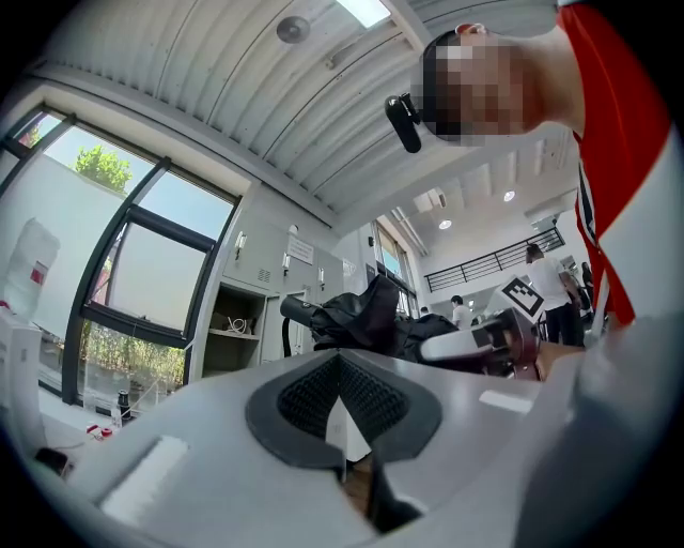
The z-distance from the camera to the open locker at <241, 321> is 71 cm.
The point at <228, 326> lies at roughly 73 cm from the camera.
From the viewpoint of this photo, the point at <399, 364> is 8 cm away.
